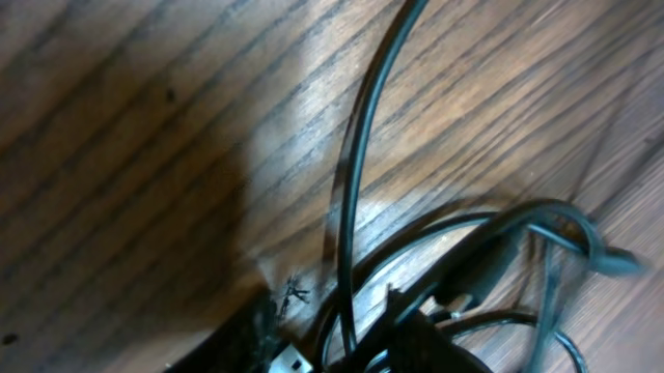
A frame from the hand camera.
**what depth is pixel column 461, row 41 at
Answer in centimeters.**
Around 9.2 cm.

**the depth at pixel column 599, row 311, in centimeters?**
Around 17.7 cm.

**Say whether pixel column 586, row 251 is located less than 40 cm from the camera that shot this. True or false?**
True.

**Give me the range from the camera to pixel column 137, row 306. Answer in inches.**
Around 3.2 in.

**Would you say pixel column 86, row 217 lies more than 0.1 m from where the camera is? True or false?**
False.

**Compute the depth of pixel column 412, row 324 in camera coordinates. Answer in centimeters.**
Around 7.2 cm.

